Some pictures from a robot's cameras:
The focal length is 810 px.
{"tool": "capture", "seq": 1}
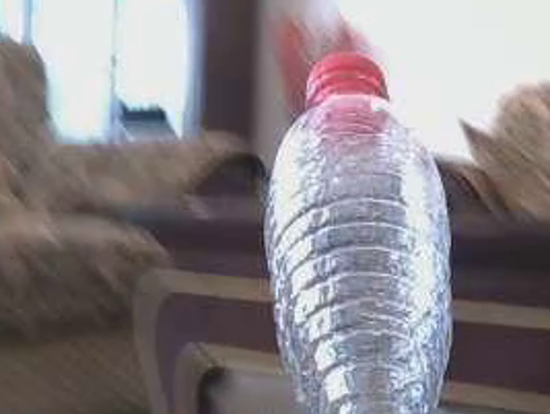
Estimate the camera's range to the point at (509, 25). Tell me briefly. Around 9.7 ft.
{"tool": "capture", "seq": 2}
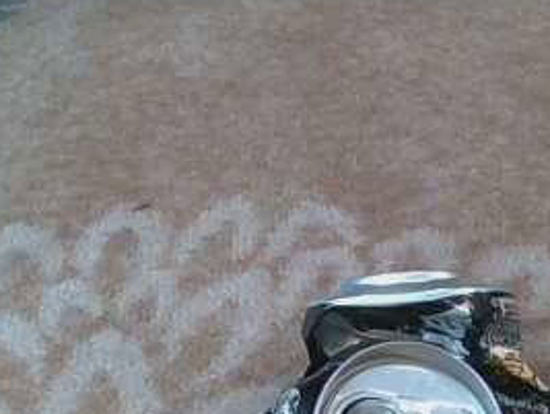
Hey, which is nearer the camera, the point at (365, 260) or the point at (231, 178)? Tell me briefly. Going with the point at (365, 260).
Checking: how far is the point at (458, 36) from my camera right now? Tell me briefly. Its depth is about 1.6 ft.
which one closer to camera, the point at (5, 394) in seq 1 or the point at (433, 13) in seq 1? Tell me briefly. Looks like the point at (5, 394) in seq 1.
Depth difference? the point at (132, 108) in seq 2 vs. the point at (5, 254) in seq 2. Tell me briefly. The point at (132, 108) in seq 2 is farther by 0.3 ft.
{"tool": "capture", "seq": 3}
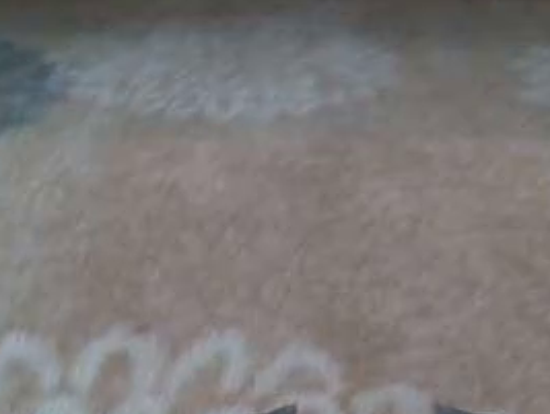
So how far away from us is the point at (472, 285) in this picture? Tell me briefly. 1.4 ft from the camera.
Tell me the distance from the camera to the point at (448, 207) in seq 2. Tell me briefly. Close to 1.1 ft.
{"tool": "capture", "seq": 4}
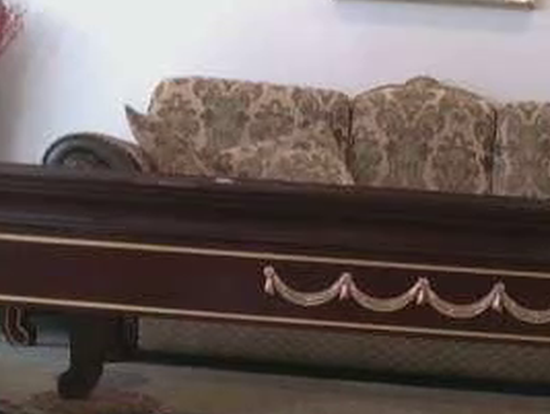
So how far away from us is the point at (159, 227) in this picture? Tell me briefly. Approximately 3.9 ft.
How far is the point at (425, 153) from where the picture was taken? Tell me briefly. Its depth is about 9.5 ft.
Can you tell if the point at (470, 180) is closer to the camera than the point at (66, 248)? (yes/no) No.
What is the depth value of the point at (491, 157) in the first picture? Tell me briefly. Depth: 7.2 ft.
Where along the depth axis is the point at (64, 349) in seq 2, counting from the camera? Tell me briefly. About 1.0 ft.
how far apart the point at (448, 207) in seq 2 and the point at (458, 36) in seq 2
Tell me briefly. Straight line: 0.6 ft.
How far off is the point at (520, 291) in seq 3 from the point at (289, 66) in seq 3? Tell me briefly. They're about 1.3 ft apart.
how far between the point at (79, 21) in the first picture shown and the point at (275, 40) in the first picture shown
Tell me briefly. About 2.9 ft, straight-line.
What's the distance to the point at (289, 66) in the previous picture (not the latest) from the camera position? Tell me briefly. Around 2.5 ft.
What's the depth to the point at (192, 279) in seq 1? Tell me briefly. About 3.5 ft.
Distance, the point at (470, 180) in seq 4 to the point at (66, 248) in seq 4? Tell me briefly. Around 6.2 ft, point to point.
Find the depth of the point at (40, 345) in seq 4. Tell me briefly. It's roughly 8.4 ft from the lens.
